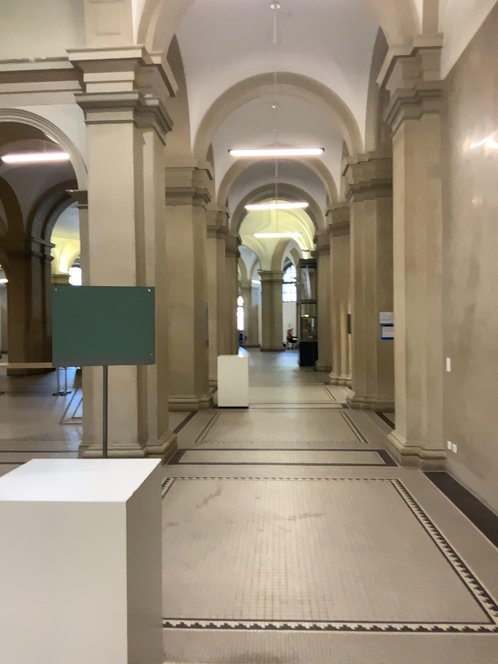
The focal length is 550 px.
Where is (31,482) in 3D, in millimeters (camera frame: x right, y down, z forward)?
(-831, 605, 2119)

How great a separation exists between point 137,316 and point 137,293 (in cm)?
13

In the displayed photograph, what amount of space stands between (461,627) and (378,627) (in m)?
0.43

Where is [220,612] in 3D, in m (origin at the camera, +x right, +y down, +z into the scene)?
(-0.15, 1.59, 3.06)

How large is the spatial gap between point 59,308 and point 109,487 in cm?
105

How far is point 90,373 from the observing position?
2.77m

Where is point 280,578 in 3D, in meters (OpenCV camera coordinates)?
(0.20, 1.59, 3.45)

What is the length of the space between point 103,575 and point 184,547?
208 cm

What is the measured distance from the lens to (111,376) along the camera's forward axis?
9.25ft

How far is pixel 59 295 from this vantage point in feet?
9.02

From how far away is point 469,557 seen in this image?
371 centimetres

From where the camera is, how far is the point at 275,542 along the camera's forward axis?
4016 mm

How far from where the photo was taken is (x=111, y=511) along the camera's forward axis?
1.97m

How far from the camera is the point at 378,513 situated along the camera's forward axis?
455 centimetres

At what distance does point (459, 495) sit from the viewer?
4922 mm

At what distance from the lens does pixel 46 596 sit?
1.97 meters
